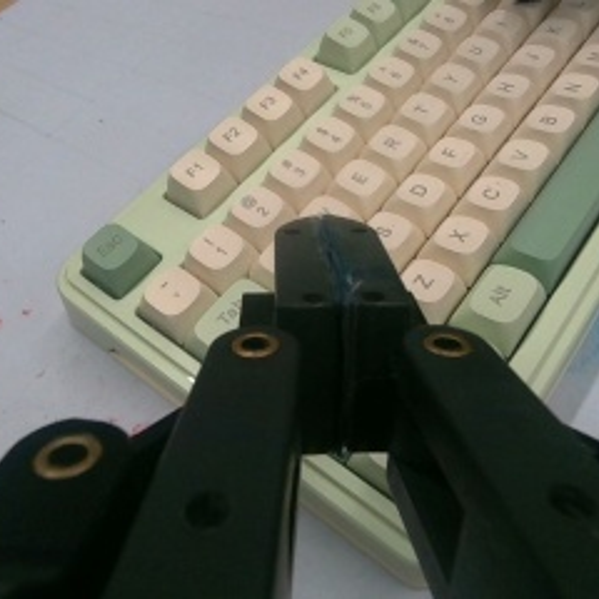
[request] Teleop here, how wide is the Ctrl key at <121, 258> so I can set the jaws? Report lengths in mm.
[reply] Around 20 mm, I'd say.
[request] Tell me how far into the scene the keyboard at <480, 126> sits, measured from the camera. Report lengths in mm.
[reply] The camera is 177 mm from the keyboard at <480, 126>.
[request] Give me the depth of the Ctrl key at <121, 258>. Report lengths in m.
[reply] I'd say 0.162 m.
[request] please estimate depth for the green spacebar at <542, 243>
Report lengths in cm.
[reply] 15.0 cm or so.
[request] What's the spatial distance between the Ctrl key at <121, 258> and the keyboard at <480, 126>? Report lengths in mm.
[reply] Roughly 122 mm.
